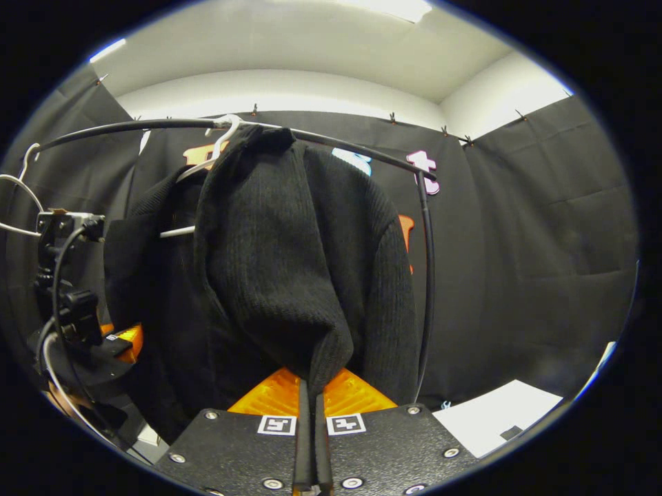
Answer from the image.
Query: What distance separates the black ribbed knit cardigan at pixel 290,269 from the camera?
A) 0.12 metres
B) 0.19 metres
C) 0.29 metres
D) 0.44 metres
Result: A
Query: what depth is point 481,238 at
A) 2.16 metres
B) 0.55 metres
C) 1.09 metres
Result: C
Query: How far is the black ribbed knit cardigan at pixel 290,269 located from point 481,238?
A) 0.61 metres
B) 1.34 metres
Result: B
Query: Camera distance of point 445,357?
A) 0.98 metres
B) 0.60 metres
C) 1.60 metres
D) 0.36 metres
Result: A
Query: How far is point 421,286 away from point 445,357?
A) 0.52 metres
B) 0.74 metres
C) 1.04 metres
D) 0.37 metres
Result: A
